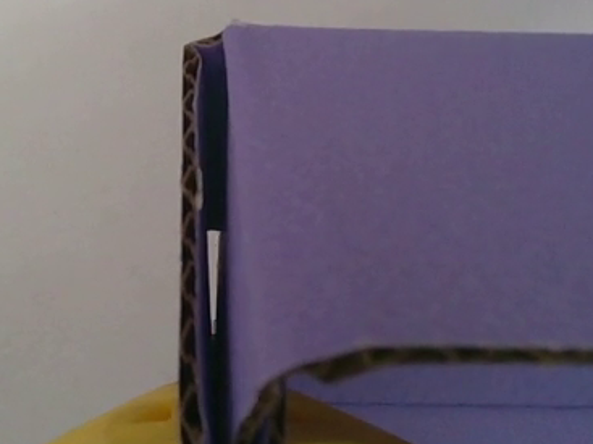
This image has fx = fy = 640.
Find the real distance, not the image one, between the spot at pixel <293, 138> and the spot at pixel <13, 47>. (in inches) It comes to 5.8in.
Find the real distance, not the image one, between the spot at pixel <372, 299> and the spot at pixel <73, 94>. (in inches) It comes to 5.7in.
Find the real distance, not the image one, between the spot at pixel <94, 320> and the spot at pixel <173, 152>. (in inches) It comes to 2.0in.
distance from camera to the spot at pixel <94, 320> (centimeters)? Looks like 14.8cm.
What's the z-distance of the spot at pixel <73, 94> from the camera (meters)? I'd say 0.178m.
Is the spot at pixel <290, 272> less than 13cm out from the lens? Yes.
